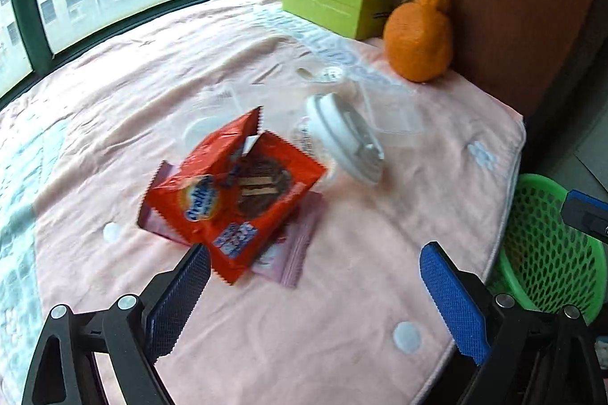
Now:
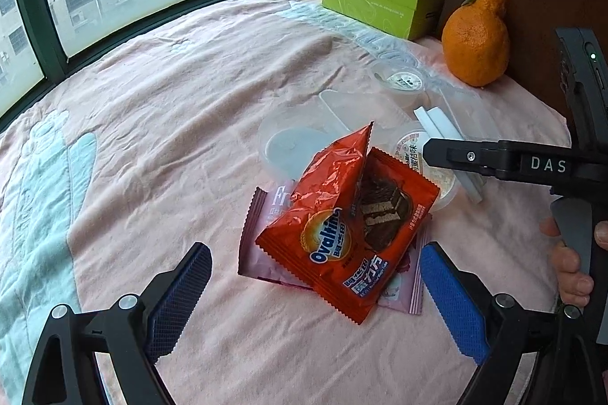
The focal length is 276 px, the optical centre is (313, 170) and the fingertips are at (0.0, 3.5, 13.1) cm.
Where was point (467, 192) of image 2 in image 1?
[351, 174]
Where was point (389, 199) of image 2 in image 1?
[270, 175]
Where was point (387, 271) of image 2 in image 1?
[257, 238]
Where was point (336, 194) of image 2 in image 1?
[209, 163]
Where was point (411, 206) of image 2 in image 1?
[290, 183]
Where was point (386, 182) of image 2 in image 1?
[269, 160]
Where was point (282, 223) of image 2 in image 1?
[165, 184]
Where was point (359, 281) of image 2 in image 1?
[226, 242]
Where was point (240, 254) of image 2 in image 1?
[141, 212]
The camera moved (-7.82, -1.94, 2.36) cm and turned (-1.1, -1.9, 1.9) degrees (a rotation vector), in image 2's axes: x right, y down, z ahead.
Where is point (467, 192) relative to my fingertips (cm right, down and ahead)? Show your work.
Same point in image 1: (351, 174)
Lens distortion: too large to triangulate
Estimated depth ≈ 17.5 cm
Right of the camera ≈ 11.1 cm
Down from the camera ≈ 1.6 cm
Offset = (right, down, depth) - fingertips = (11.1, 1.6, 17.5) - (0.0, 3.5, 13.1) = (11.1, -1.9, 4.4) cm
Between the fingers? no
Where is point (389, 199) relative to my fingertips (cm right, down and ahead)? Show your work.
Same point in image 1: (270, 175)
Lens distortion: small
With the camera's turn undone = (270, 175) rotated by (1.1, 1.9, -1.9) degrees = (279, 171)
Parallax in x = 279 - 389 = -110 px
Pixels from centre = 279 - 313 = -34 px
Depth = (focal length * move right - pixels from centre * move ahead) / parallax = (276 * (-7.82) - (-34) * 2.36) / (-110) = (-2158.32 - (-80.24)) / (-110) = -2078.08 / (-110) = 18.9 cm
Right of the camera ≈ 5.4 cm
Down from the camera ≈ 2.1 cm
Offset = (right, down, depth) - fingertips = (5.4, 2.1, 18.9) - (0.0, 3.5, 13.1) = (5.4, -1.4, 5.8) cm
Between the fingers? no
